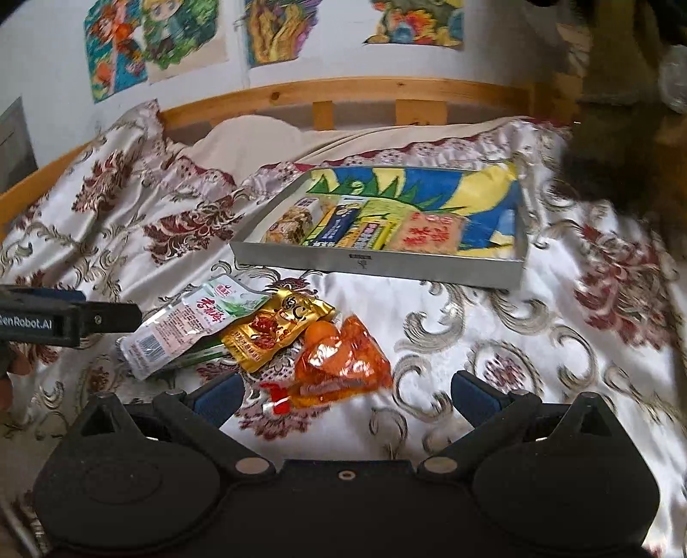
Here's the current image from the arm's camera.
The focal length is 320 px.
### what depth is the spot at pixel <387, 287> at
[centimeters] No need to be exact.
about 33cm

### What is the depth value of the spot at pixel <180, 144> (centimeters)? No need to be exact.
about 62cm

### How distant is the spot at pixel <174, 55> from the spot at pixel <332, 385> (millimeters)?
about 907mm

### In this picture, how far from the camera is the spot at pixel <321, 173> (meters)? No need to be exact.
about 0.56m

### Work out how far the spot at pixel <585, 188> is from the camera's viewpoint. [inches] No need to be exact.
about 13in

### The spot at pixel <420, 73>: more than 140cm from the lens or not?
no

